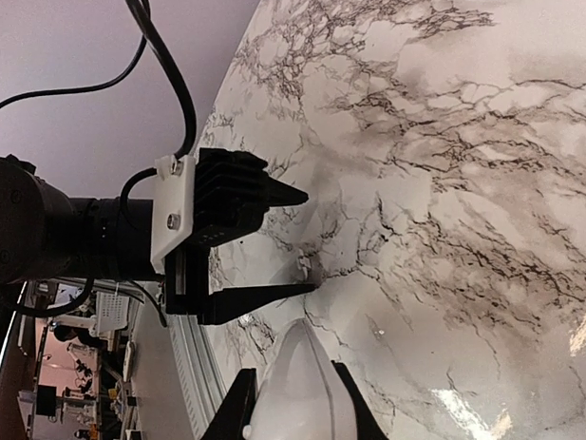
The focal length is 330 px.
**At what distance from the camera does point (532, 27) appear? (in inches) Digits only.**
4.8

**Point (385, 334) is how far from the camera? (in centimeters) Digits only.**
17.3

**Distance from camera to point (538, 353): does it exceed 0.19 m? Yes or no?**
no

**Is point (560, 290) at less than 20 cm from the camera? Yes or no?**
yes

